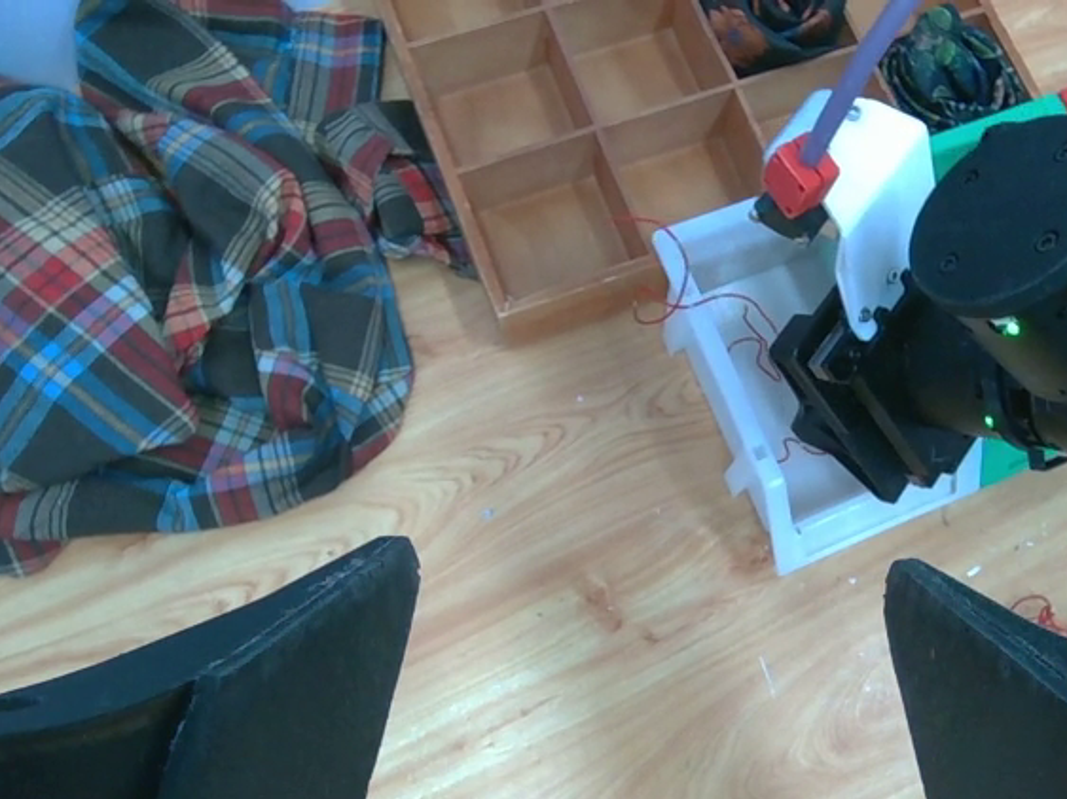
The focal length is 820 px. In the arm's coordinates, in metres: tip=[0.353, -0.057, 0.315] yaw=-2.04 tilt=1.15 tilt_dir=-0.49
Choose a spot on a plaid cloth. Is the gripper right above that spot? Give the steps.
Plaid cloth: pixel (126, 364)
Spot straight below the gripper: (629, 650)
Error right in the picture ~ -0.253 m
Error up in the picture ~ 0.129 m
Picture right, in the arm's axes = (cos(yaw), sin(yaw)) = (cos(-2.04), sin(-2.04)) = (-0.452, -0.892)
Picture up, in the arm's axes = (-sin(yaw), cos(yaw)) = (0.892, -0.452)
Move = error right * picture right + error up * picture up = -0.253 * (-0.452, -0.892) + 0.129 * (0.892, -0.452) = (0.229, 0.167) m
Target = tip + move = (0.353, -0.057) + (0.229, 0.167) = (0.582, 0.110) m
Length of the move = sqrt(0.229**2 + 0.167**2) = 0.283 m
Lined up (within 0.02 m)? 0.283 >= 0.02, so no
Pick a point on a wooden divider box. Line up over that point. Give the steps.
Wooden divider box: pixel (599, 127)
Spot straight below the gripper: (629, 650)
Error right in the picture ~ -0.024 m
Error up in the picture ~ 0.283 m
Picture right, in the arm's axes = (cos(yaw), sin(yaw)) = (cos(-2.04), sin(-2.04)) = (-0.452, -0.892)
Picture up, in the arm's axes = (-sin(yaw), cos(yaw)) = (0.892, -0.452)
Move = error right * picture right + error up * picture up = -0.024 * (-0.452, -0.892) + 0.283 * (0.892, -0.452) = (0.263, -0.107) m
Target = tip + move = (0.353, -0.057) + (0.263, -0.107) = (0.616, -0.164) m
Length of the move = sqrt(0.263**2 + (-0.107)**2) = 0.284 m
Lined up before moving (within 0.02 m)? 0.284 >= 0.02, so no
